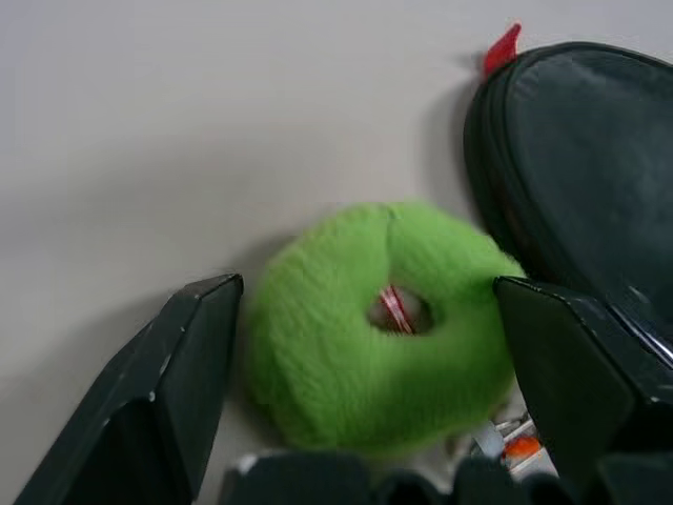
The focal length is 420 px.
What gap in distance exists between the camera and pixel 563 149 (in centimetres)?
15.0

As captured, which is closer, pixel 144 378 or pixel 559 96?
pixel 144 378

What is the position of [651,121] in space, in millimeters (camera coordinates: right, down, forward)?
(136, -58, 178)

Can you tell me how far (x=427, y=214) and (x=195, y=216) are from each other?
0.203 ft

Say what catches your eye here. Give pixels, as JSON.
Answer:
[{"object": "charm", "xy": [372, 321]}]

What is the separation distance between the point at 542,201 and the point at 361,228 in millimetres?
68

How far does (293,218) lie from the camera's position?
0.398 feet

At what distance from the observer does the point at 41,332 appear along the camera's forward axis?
0.294ft

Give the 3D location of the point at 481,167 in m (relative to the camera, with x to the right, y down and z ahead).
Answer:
(0.051, -0.031, 0.146)

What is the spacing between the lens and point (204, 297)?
0.08m

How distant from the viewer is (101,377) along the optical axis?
0.06 m

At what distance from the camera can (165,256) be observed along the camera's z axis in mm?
105

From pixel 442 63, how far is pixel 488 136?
2.19 inches

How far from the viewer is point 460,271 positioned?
0.10 m

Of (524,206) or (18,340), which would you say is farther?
(524,206)

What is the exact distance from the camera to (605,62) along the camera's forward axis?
0.614ft

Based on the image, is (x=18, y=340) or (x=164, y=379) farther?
(x=18, y=340)
